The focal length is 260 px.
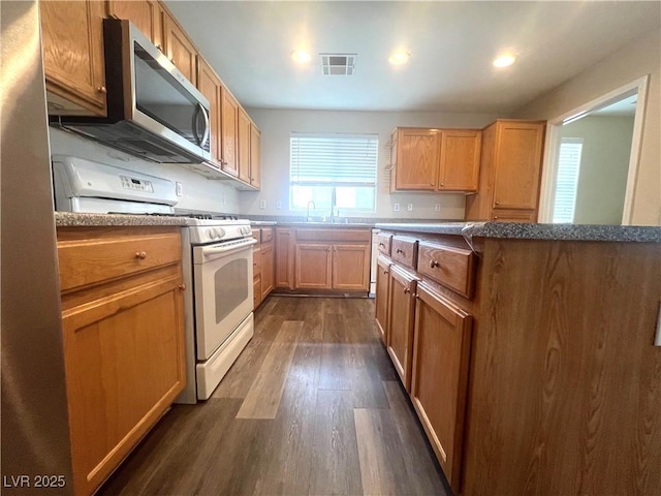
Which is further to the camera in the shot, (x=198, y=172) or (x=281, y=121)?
(x=281, y=121)

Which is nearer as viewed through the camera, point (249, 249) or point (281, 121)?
point (249, 249)

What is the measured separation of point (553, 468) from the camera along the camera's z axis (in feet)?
2.35

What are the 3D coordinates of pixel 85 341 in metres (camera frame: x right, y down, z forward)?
(-0.69, 0.26, 0.72)

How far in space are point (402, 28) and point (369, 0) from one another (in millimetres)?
384

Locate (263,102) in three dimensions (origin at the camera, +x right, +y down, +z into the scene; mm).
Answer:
(-883, -1922, 3430)

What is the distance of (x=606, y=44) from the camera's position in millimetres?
2199

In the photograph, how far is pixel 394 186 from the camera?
3.52 meters

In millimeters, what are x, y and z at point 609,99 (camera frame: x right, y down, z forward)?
(2517, -1335, 2332)

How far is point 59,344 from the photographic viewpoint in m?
0.47

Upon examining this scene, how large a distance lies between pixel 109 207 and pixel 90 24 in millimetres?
770

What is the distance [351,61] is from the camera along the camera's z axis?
2451 mm

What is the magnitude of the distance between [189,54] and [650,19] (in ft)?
11.0

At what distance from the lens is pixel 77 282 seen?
0.69 m

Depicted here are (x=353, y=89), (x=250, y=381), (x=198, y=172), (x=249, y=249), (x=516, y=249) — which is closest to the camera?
(x=516, y=249)

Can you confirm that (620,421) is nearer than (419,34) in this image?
Yes

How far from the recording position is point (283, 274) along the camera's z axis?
10.6 ft

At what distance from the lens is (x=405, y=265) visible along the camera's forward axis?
1.39 metres

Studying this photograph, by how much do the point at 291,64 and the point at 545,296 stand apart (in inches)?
112

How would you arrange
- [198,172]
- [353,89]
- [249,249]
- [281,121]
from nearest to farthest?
[249,249] → [198,172] → [353,89] → [281,121]

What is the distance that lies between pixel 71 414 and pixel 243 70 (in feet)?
9.88

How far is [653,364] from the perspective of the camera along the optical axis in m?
0.67

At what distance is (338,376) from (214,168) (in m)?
1.91
